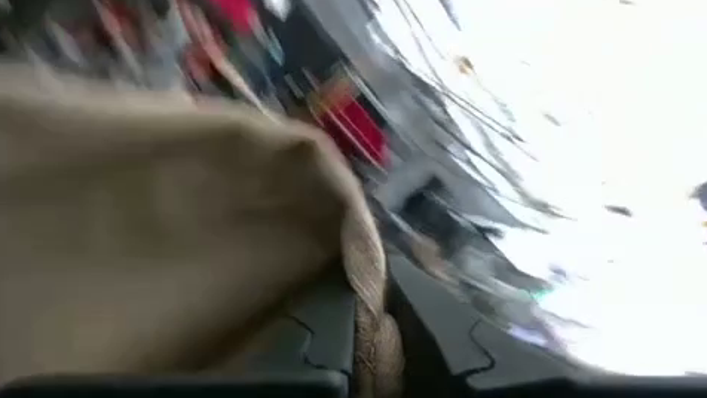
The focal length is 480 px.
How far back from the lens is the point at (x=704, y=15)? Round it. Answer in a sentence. The camera sees the point at (x=704, y=15) at a depth of 278 cm.
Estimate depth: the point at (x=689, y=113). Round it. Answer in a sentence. The point at (x=689, y=113) sits 329 cm from the camera.
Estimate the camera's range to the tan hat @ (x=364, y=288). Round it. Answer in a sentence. Seen from the camera, the tan hat @ (x=364, y=288) lies at a depth of 9 cm.
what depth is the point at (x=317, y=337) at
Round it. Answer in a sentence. Measured from the camera, the point at (x=317, y=337) is 7 cm away.
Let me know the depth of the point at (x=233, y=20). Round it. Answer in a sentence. From the viewpoint of this photo, the point at (x=233, y=20) is 225 cm away.
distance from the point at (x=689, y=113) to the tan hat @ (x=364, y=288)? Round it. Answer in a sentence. Going straight from the point at (x=689, y=113) to the tan hat @ (x=364, y=288) covers 393 cm.
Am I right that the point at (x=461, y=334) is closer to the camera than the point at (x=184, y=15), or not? yep
